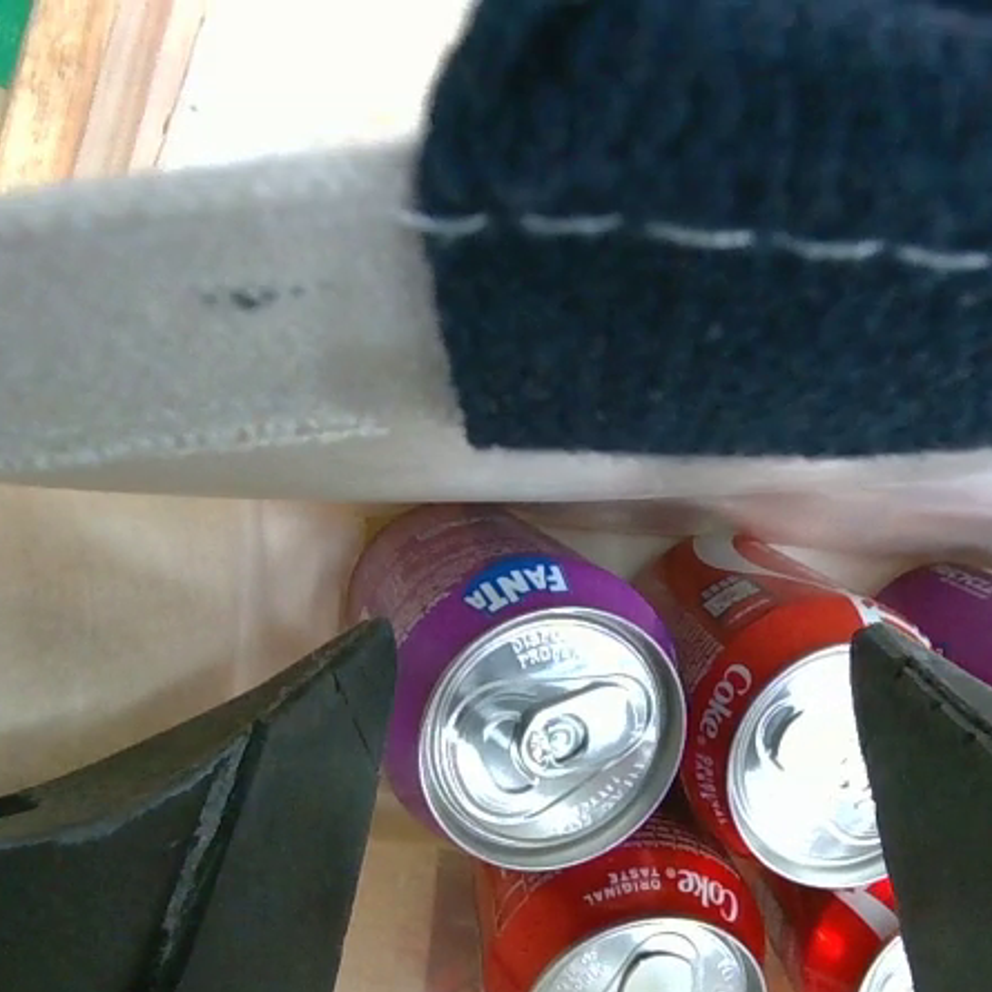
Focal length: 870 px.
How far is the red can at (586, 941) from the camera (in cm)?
18.1
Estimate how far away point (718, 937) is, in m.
0.178
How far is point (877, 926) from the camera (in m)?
0.193
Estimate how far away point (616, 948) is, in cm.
17.4
